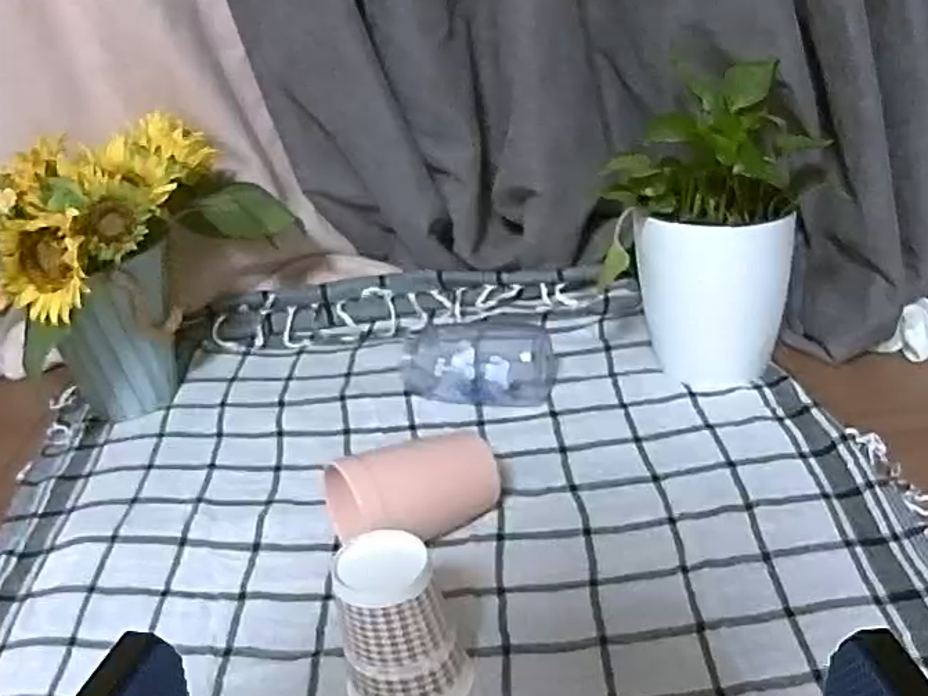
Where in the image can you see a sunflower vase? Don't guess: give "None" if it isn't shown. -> 107,284
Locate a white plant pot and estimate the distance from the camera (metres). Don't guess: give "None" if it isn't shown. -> 715,284, 0.659 m
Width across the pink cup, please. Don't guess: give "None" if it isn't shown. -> Approx. 0.065 m
